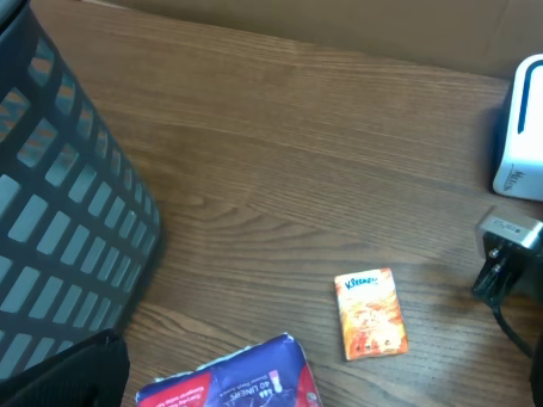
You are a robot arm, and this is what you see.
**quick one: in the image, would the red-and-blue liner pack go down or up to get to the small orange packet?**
up

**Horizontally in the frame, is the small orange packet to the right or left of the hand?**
right

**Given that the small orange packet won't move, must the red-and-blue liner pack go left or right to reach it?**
right

